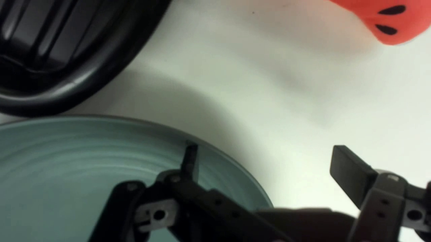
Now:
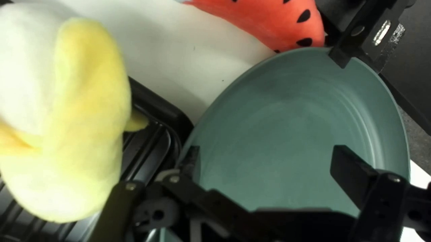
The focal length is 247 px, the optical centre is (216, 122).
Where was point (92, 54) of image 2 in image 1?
out of view
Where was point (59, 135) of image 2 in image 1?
out of view
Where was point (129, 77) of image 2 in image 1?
out of view
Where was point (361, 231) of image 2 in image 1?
on the gripper
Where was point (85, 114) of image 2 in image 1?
out of view
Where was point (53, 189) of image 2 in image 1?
out of view
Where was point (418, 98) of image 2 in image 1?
out of view
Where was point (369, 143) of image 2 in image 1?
out of view
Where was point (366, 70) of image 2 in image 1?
out of view
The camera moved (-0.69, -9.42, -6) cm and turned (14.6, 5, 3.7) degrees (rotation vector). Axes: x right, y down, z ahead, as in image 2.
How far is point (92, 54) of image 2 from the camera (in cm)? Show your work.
Same point in image 1: out of view, so can't triangulate
Estimated depth: about 10.2 cm
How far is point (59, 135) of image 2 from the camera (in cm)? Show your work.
Same point in image 1: out of view, so can't triangulate
Estimated depth: about 11.0 cm
